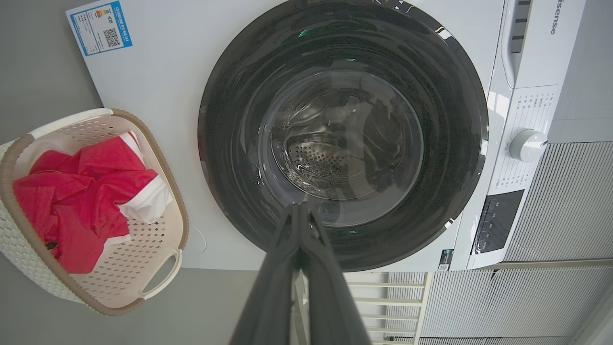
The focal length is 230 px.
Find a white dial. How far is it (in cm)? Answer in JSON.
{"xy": [527, 145], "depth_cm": 35.0}
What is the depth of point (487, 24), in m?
0.30
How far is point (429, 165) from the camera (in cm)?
37.6
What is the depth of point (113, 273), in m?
0.35
